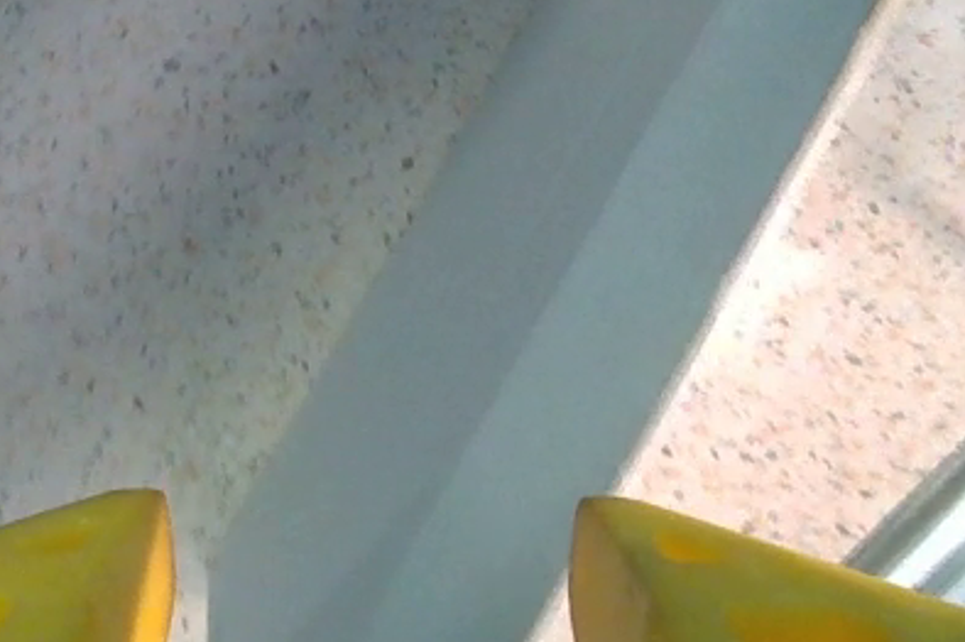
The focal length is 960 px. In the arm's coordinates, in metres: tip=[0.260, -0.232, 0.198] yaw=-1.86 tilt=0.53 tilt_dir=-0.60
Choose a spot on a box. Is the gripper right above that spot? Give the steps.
Box: pixel (554, 344)
Spot straight below the gripper: (261, 335)
Gap right in the image ≈ 0.038 m
Gap up in the image ≈ 0.012 m
Image right, in the arm's axes = (cos(yaw), sin(yaw)) = (cos(-1.86), sin(-1.86)) = (-0.285, -0.958)
Image up, in the arm's axes = (-sin(yaw), cos(yaw)) = (0.958, -0.285)
Move = gap right × image right + gap up × image up = 0.038 × (-0.285, -0.958) + 0.012 × (0.958, -0.285) = (0.001, -0.040) m
Goal = tip + move = (0.260, -0.232) + (0.001, -0.040) = (0.261, -0.272) m
Distance to move = √(0.001² + (-0.040)²) = 0.040 m
Lined up (within 0.02 m)? 0.040 ≥ 0.02, so no
